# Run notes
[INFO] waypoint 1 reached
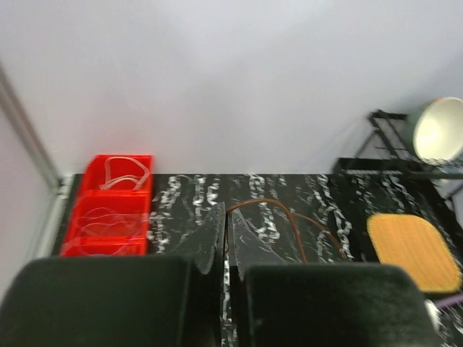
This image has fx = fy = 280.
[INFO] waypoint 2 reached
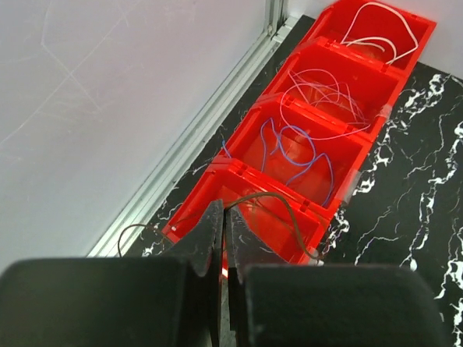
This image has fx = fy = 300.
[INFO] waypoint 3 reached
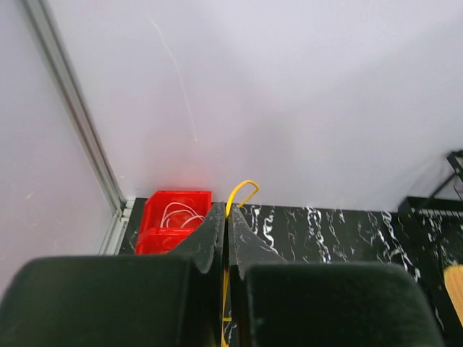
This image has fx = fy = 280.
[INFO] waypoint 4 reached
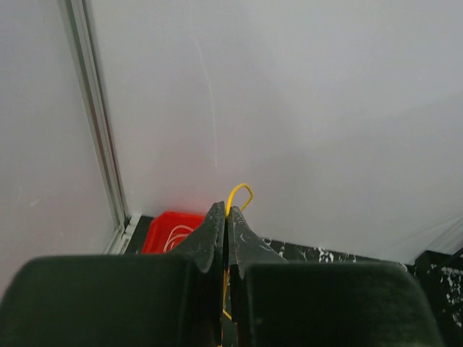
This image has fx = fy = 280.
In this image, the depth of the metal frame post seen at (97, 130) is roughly 54.9cm.
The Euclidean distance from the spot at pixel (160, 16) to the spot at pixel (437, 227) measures 73.1cm.
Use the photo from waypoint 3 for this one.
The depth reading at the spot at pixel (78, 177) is 61.1cm.
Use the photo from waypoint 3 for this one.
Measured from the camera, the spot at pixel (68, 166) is 56.8cm away.
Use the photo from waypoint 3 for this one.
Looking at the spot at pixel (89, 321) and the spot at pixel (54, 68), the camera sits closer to the spot at pixel (89, 321).
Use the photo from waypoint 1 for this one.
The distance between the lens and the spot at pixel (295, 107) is 67.1cm.
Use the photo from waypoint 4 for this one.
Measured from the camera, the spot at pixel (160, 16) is 41.6cm away.
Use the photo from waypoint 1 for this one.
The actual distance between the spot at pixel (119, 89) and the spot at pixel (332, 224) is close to 62.6cm.
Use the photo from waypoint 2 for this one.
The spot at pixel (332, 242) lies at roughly 42.4cm from the camera.
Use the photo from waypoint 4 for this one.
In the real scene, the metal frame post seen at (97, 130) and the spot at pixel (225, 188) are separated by 29.2cm, point to point.
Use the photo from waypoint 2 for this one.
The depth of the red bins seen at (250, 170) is 38.5cm.
